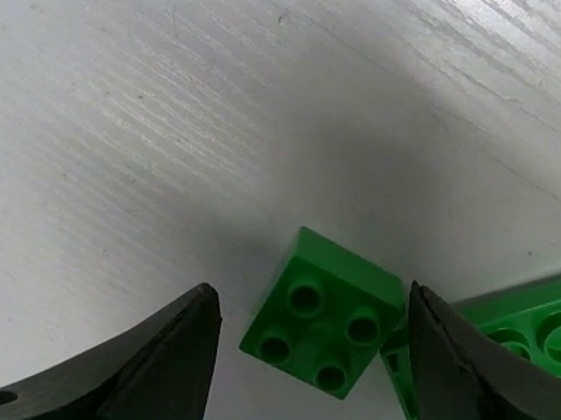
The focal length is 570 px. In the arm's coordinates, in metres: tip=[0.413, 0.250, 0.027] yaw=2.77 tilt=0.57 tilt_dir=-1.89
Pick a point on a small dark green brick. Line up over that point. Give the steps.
Small dark green brick: at (322, 336)
Spot straight below the gripper: (312, 298)
Gap right in the image ≈ 0.003 m
Gap up in the image ≈ -0.007 m
Image right, in the arm's axes = (cos(yaw), sin(yaw)) = (cos(2.77), sin(2.77)) = (-0.932, 0.363)
Image up, in the arm's axes = (-sin(yaw), cos(yaw)) = (-0.363, -0.932)
Move = gap right × image right + gap up × image up = 0.003 × (-0.932, 0.363) + (-0.007) × (-0.363, -0.932) = (0.000, 0.008) m
Target = tip + move = (0.413, 0.250) + (0.000, 0.008) = (0.413, 0.258) m
Length of the move = √(0.000² + 0.008²) = 0.008 m
Lined up already (within 0.02 m)? 0.008 < 0.02, so yes
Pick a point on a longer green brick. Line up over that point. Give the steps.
Longer green brick: at (541, 340)
Spot straight below the gripper: (312, 298)
Gap right in the image ≈ 0.060 m
Gap up in the image ≈ -0.012 m
Image right, in the arm's axes = (cos(yaw), sin(yaw)) = (cos(2.77), sin(2.77)) = (-0.932, 0.363)
Image up, in the arm's axes = (-sin(yaw), cos(yaw)) = (-0.363, -0.932)
Move = gap right × image right + gap up × image up = 0.060 × (-0.932, 0.363) + (-0.012) × (-0.363, -0.932) = (-0.052, 0.033) m
Target = tip + move = (0.413, 0.250) + (-0.052, 0.033) = (0.361, 0.283) m
Length of the move = √((-0.052)² + 0.033²) = 0.062 m
Lined up already (within 0.02 m)? 0.062 ≥ 0.02, so no
